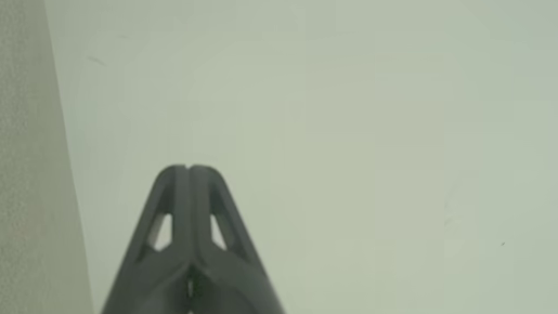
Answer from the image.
Q: What depth would a depth sensor at the camera report for the spot at pixel column 153, row 16 in cm?
A: 53.4 cm
Q: What depth would a depth sensor at the camera report for the spot at pixel column 150, row 16 in cm?
A: 53.3 cm
Q: What depth would a depth sensor at the camera report for the spot at pixel column 514, row 62 in cm?
A: 59.0 cm
